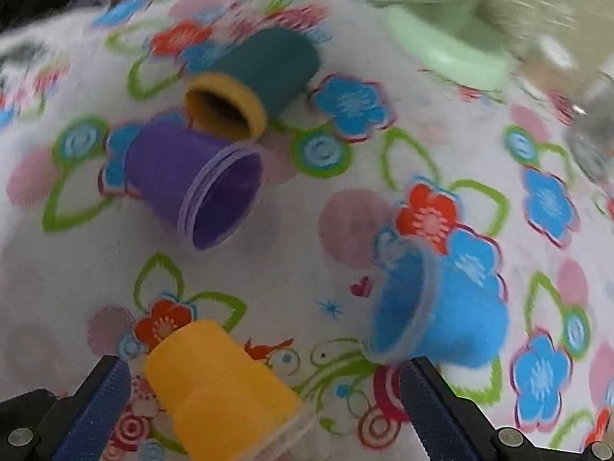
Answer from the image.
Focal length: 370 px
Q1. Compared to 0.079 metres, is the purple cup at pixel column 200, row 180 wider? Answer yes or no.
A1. no

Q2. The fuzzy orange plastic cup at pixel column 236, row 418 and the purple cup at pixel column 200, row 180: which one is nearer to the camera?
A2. fuzzy orange plastic cup

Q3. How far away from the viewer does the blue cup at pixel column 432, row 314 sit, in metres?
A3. 0.169

